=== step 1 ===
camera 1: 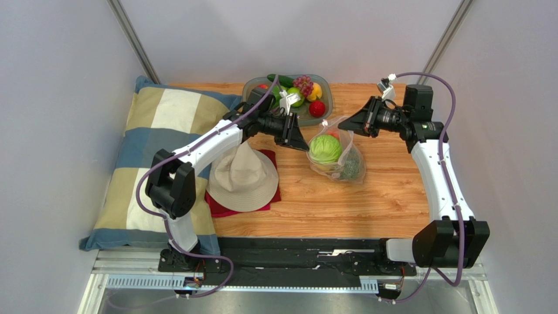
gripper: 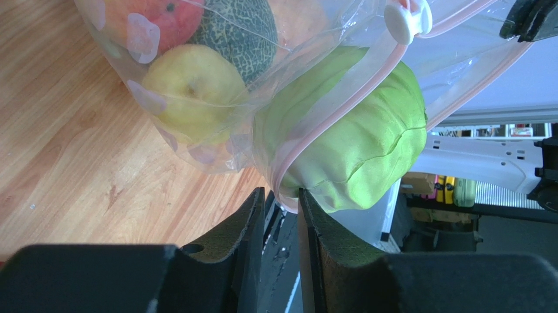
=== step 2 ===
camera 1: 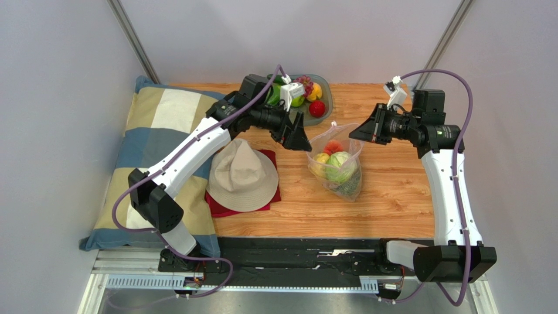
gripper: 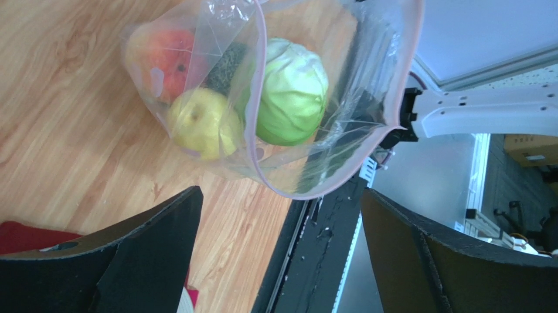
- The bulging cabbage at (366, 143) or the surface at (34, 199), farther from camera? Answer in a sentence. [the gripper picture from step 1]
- That would be the surface at (34, 199).
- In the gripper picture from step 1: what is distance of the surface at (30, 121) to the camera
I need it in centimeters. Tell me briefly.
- 22.4 cm or so.
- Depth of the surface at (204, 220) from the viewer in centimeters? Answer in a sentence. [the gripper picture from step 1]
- The depth is 36.2 cm.
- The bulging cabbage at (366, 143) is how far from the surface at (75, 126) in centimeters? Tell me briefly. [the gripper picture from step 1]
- Best guess: 25.1 cm.
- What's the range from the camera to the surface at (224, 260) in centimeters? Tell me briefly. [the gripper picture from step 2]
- Approximately 41.6 cm.
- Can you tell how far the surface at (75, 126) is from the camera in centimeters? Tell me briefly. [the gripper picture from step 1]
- Around 24.7 cm.
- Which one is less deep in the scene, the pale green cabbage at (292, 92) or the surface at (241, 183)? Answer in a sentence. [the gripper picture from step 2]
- The pale green cabbage at (292, 92) is closest.
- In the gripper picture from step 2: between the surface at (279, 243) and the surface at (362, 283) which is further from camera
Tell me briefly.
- Farther: the surface at (362, 283)
